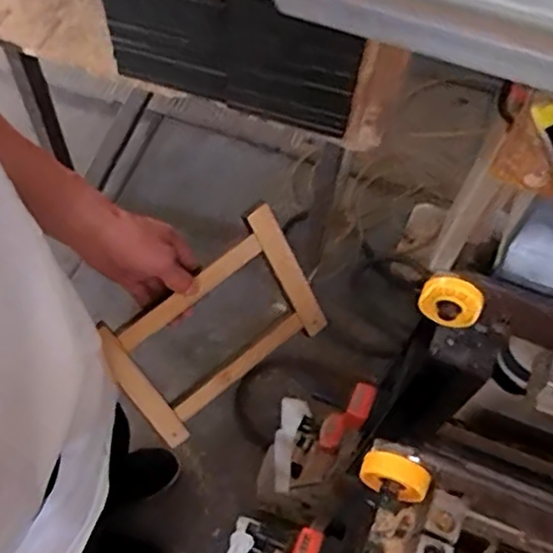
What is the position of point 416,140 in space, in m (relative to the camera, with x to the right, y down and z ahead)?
(0.416, -0.405, 2.081)

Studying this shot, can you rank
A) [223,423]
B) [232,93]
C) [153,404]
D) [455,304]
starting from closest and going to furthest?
[455,304]
[153,404]
[232,93]
[223,423]

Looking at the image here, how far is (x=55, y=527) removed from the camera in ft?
1.54

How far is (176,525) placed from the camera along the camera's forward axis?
1325mm

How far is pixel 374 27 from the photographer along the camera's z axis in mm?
416

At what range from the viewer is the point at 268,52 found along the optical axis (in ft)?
3.09

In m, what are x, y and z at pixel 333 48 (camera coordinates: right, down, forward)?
(0.071, -0.298, 0.907)

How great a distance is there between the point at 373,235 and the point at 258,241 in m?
1.17

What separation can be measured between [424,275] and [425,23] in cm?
135.2

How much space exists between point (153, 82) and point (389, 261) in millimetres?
890

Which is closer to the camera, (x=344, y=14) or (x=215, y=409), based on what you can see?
(x=344, y=14)

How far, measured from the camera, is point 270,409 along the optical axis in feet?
5.05

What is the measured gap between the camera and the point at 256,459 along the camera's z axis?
1.53 metres

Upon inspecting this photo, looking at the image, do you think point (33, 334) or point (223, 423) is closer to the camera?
point (33, 334)

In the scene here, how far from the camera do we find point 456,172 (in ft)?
6.43

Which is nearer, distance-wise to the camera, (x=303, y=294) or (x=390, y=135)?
(x=303, y=294)

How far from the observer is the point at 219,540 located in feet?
4.32

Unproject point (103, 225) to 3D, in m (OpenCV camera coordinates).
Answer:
(-0.160, -0.046, 0.589)

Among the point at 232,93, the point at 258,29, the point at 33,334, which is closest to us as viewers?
the point at 33,334

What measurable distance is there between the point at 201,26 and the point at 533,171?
2.039ft

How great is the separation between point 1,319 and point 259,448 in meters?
1.29

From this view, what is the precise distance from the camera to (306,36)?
0.90 meters

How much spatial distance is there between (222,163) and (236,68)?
1136 mm
